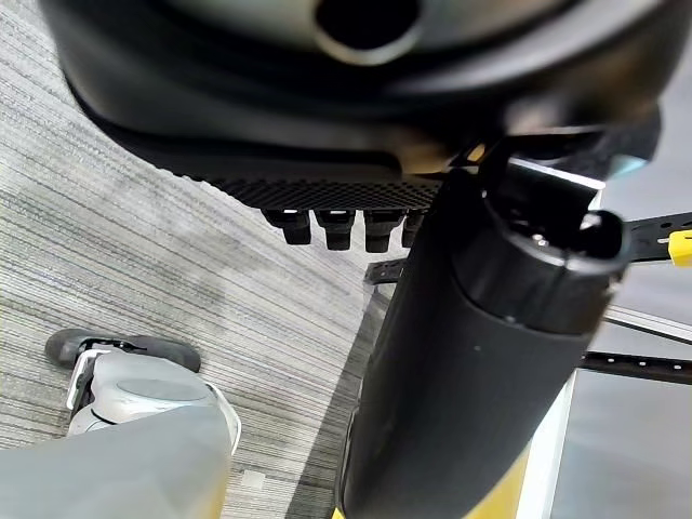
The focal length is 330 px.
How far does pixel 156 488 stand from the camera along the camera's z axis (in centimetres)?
14.6

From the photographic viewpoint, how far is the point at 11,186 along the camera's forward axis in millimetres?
420

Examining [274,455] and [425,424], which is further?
[274,455]

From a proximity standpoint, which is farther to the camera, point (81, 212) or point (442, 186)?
point (81, 212)

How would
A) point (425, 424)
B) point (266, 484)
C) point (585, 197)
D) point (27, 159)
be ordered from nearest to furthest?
point (585, 197), point (425, 424), point (27, 159), point (266, 484)

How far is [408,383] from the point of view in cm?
7.9

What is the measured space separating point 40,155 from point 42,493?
0.523 m

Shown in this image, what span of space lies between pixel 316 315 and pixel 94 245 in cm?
38.1

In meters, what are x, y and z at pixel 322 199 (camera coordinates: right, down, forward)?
(-0.010, -0.019, 0.084)

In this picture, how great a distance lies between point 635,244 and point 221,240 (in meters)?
0.608

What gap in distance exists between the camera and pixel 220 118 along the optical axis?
6.1cm

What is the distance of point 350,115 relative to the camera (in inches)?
2.31

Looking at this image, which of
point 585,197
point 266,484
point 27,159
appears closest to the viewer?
point 585,197

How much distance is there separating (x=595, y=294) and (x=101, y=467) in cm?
19.0

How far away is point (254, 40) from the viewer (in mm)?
45

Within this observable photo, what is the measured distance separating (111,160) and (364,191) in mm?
574

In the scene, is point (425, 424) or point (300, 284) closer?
point (425, 424)

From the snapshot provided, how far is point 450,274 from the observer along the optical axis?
0.214 feet

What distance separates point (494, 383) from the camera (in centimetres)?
7.1

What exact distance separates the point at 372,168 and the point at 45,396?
598mm

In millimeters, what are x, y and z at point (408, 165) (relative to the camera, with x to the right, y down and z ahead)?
(9, -22, 67)

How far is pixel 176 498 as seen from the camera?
0.150m

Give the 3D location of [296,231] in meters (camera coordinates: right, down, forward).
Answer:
(-0.031, -0.019, 0.151)
